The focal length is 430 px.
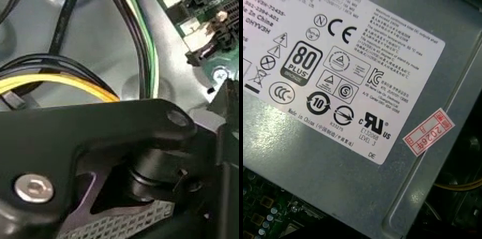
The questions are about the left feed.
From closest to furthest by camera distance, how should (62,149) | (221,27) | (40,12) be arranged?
(62,149), (221,27), (40,12)

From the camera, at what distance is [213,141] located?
0.117 m

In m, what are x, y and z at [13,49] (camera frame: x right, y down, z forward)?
(-0.049, -0.033, 0.217)

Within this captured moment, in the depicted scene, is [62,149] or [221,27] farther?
[221,27]

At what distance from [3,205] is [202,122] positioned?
0.073 meters

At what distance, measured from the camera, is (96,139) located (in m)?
0.094

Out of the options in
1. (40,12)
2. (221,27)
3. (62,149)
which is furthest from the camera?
(40,12)

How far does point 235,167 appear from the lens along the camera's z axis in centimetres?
9.8

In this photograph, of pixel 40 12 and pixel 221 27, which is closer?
pixel 221 27

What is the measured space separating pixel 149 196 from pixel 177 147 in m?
0.015

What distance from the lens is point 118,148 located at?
0.099 meters

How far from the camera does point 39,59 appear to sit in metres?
0.153

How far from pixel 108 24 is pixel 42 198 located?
0.447 ft

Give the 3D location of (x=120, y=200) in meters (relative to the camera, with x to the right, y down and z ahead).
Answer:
(0.001, 0.021, 0.111)

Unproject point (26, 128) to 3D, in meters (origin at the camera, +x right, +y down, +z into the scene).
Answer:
(-0.018, 0.002, 0.089)

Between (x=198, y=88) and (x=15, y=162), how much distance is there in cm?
13.7

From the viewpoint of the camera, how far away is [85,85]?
0.159m

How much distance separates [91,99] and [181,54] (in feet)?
0.175

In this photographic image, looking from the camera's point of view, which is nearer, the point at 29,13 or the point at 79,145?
the point at 79,145

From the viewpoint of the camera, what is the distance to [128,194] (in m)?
0.111

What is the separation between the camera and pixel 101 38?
20.2 cm

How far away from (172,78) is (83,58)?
0.044 metres

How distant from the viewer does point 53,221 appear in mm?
72
